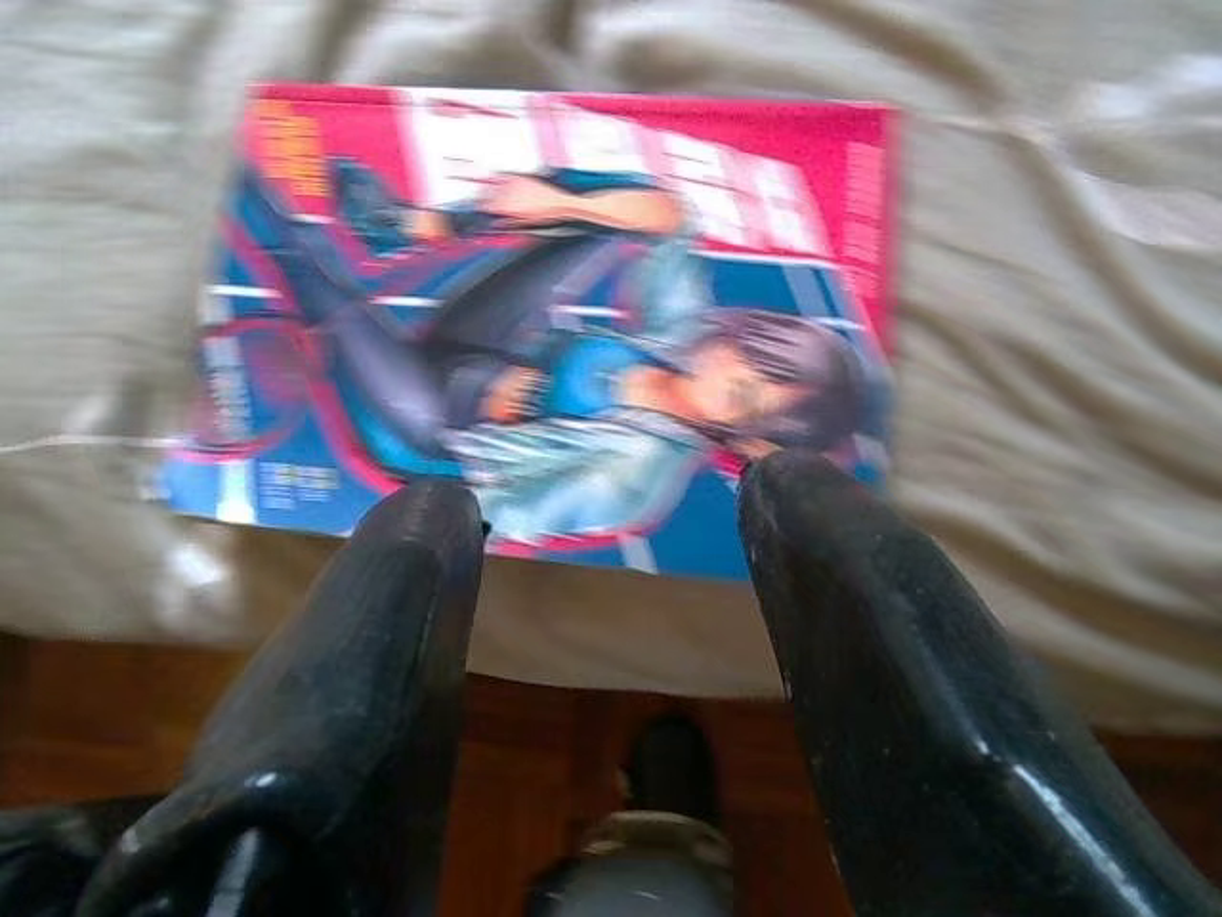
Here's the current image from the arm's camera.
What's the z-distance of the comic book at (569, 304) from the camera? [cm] 23.3
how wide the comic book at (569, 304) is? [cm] 14.8
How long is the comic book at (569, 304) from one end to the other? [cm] 21.9
